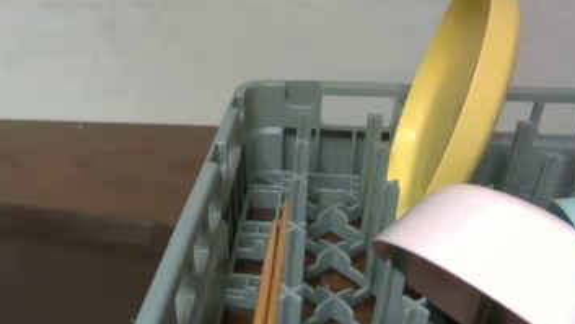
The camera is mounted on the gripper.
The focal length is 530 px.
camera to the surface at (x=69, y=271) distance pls ~0.361 m
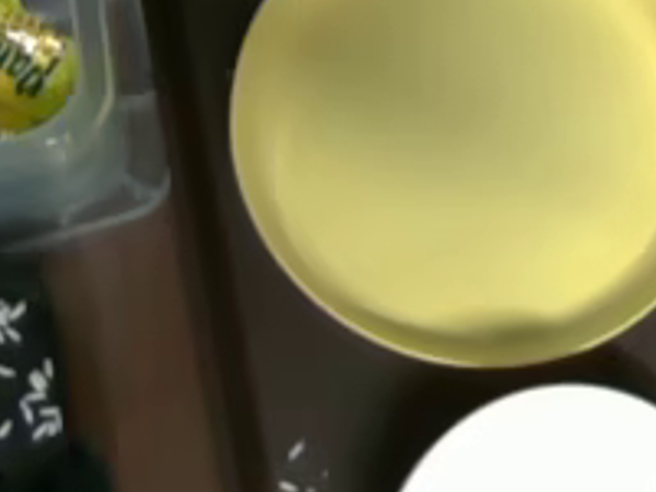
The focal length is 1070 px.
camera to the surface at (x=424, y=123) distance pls ~0.401 m
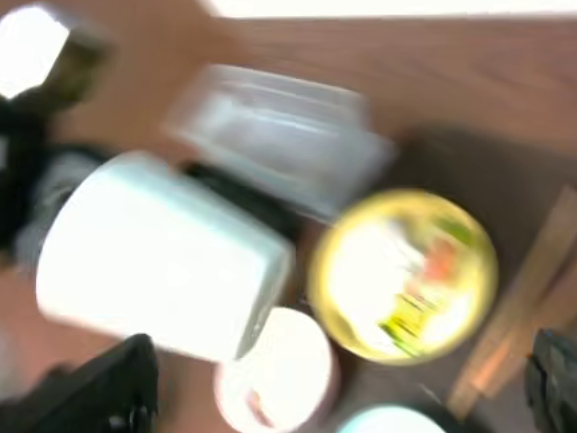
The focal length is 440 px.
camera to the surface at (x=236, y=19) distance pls ~0.990 m
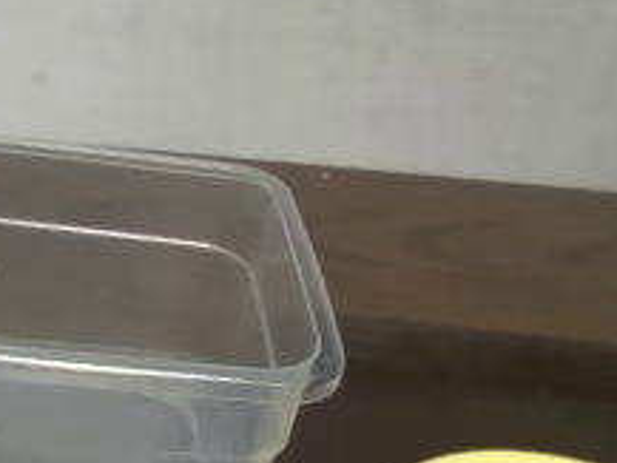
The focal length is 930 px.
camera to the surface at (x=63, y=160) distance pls ~0.328 m
